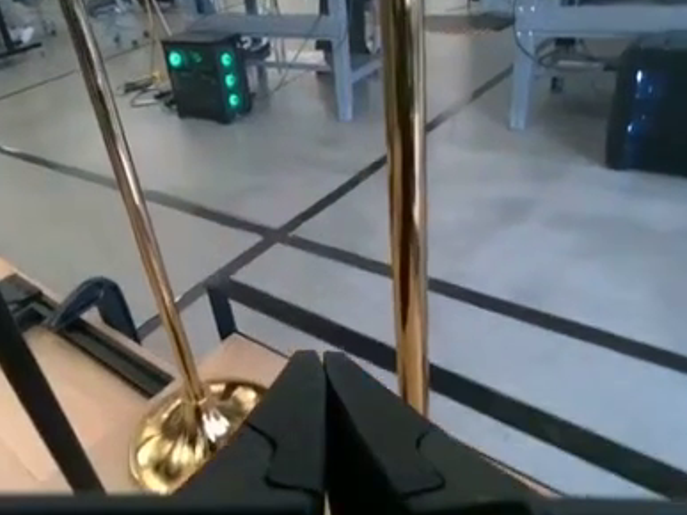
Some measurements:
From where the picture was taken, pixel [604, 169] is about 252 cm away.
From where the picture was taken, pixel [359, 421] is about 8 cm away.
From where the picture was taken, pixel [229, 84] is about 339 cm away.
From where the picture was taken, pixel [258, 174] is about 282 cm away.
